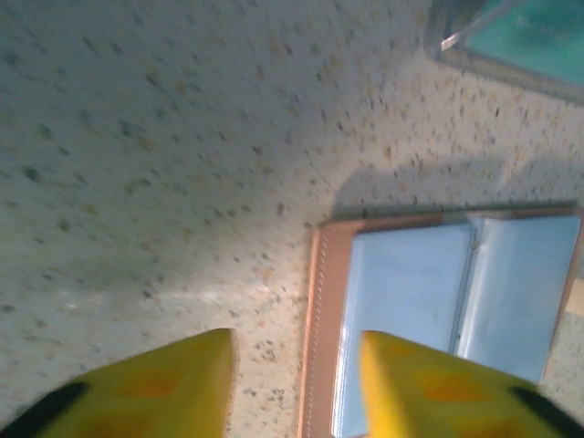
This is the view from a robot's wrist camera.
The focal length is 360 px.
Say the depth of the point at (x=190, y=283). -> 12.0cm
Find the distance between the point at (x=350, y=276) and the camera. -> 13.5cm
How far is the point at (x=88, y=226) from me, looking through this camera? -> 10.4cm
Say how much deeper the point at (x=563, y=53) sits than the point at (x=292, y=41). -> 2.4cm
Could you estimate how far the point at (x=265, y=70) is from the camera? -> 11.1cm
